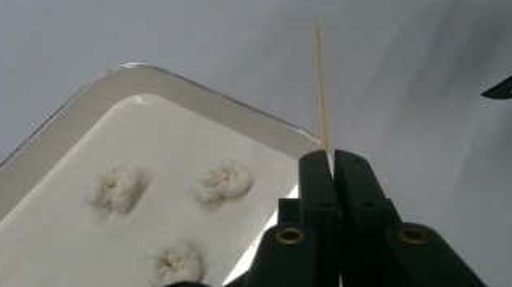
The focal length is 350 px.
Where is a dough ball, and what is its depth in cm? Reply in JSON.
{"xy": [222, 181], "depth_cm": 17.3}
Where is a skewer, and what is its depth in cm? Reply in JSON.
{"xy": [321, 87], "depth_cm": 21.0}
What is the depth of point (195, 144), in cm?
19.2
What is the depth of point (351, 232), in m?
0.077
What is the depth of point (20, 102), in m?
0.213
